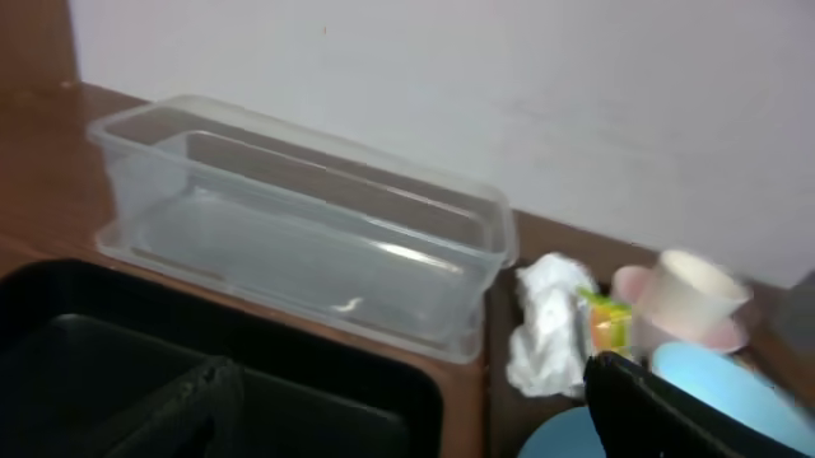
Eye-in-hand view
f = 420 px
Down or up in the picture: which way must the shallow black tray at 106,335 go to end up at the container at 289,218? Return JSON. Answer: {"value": "up"}
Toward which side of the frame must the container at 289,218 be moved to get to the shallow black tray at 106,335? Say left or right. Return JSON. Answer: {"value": "left"}
